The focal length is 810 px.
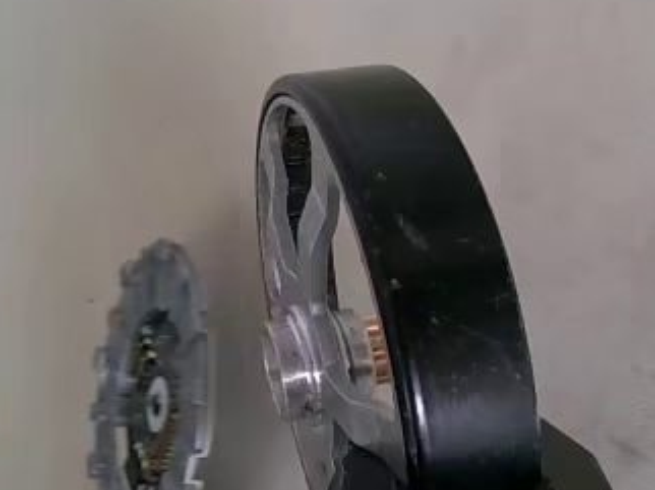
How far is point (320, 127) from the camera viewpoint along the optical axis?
0.089 meters

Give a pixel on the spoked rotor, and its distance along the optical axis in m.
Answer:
(389, 328), 0.074 m

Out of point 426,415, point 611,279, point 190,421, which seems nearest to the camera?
point 426,415

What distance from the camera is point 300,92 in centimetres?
9.7

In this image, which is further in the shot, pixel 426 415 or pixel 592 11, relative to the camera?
pixel 592 11

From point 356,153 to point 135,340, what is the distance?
17.6 cm

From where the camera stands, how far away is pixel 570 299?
140mm

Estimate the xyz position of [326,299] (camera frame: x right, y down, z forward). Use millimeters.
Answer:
(0, 9, 123)

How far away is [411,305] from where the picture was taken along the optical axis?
0.074 metres

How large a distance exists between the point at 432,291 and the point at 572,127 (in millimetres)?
81

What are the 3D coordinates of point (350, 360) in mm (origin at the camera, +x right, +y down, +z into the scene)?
(3, 16, 112)

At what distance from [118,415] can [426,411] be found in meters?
0.194

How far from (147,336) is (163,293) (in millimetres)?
20

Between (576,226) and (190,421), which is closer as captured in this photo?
(576,226)

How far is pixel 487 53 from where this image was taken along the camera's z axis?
0.163 meters

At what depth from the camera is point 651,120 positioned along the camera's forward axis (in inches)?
5.15

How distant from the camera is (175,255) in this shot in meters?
0.217

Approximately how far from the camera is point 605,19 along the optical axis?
0.462ft
